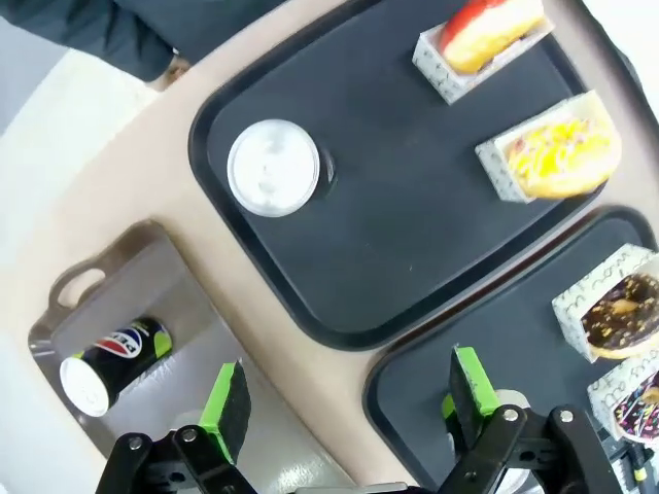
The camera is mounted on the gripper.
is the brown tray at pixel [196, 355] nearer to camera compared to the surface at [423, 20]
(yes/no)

no

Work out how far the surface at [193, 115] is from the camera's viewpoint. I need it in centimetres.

30.2cm

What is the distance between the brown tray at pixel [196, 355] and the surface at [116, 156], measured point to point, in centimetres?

21.4cm

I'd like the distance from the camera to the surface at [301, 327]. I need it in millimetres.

323mm

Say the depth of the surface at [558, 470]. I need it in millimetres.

77mm

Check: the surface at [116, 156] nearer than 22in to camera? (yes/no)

yes

